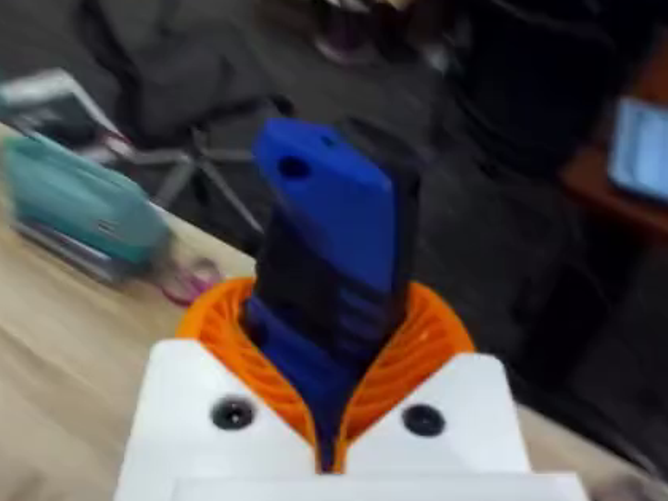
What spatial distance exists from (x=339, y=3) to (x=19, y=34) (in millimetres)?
1641

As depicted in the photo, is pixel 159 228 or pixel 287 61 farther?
pixel 287 61

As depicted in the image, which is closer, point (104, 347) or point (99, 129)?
point (104, 347)

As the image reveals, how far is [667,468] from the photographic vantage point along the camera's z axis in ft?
5.137

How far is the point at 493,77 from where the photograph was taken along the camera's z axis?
69.16 inches

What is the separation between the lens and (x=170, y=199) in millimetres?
2047

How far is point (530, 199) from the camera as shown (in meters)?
2.331

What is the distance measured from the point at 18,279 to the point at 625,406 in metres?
1.604

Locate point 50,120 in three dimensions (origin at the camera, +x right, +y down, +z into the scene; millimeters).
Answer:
(-716, -329, 1439)

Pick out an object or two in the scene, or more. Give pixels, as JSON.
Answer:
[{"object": "blue screwdriver", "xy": [326, 202]}]

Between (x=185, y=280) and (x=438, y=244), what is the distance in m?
1.447

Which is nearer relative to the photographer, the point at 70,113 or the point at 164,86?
the point at 70,113

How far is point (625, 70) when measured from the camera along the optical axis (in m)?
1.647

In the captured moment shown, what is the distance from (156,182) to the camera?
212.6cm

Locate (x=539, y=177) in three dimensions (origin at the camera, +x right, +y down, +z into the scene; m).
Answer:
(0.639, -0.228, 1.842)

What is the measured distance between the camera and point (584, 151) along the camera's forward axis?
4.245ft

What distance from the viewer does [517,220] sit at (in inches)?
87.71

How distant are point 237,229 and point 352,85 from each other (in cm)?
128.9
